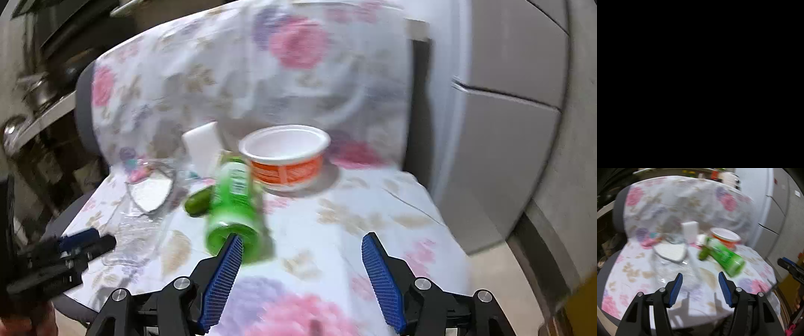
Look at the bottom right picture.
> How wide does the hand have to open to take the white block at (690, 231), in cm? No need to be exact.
Approximately 7cm.
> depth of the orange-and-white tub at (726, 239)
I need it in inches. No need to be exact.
About 12in.
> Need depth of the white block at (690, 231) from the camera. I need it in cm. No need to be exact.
I'd say 34cm.
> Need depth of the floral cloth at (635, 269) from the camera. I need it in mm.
203mm from the camera.
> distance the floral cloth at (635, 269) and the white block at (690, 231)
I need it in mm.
It comes to 275mm.
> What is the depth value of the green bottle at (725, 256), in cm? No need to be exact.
Depth: 24cm.
